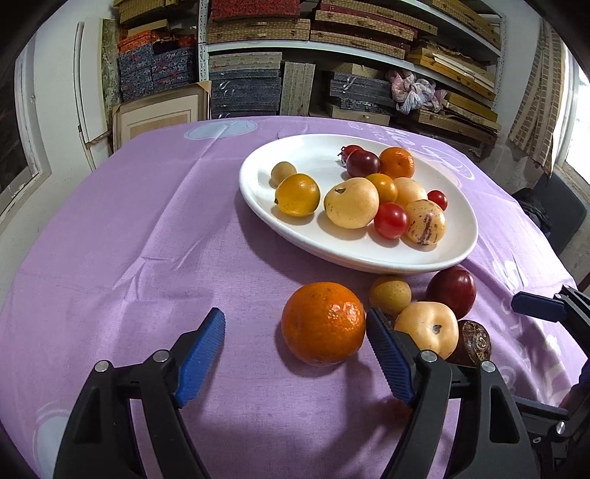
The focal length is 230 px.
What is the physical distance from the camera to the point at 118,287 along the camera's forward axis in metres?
0.145

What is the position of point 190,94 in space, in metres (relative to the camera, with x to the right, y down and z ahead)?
(-0.547, -0.815, 0.882)

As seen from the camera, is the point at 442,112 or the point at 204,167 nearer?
the point at 204,167

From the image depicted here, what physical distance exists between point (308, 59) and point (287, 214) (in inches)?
51.22

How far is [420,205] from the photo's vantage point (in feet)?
0.571

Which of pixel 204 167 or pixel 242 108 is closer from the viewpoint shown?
pixel 204 167

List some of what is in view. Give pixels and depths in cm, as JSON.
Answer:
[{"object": "loose orange", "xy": [323, 323], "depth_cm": 10.1}, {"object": "purple worktop", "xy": [147, 240], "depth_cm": 18.4}]

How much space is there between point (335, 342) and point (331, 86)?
1288 millimetres

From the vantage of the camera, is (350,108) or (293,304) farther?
(350,108)

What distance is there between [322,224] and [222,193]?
0.120m

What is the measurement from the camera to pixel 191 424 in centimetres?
8.9

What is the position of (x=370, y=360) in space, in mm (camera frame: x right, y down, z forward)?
(46, 68, 125)

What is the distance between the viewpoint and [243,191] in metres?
0.177

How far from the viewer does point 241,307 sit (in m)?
0.146

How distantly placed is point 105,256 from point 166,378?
18.0 centimetres

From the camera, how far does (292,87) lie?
100.2cm

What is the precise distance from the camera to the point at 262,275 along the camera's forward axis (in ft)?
0.546

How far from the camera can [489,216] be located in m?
0.266
